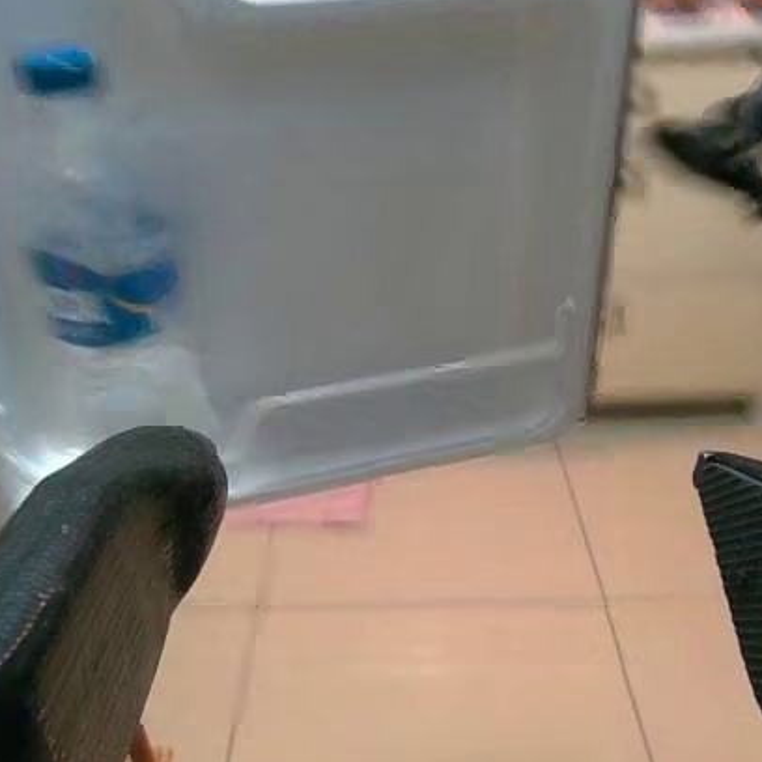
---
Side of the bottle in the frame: left.
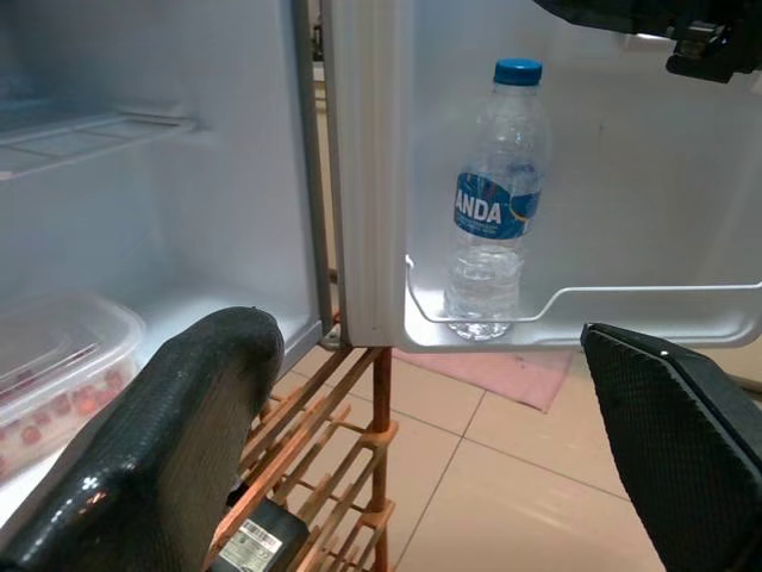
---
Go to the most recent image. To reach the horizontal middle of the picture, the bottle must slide left.
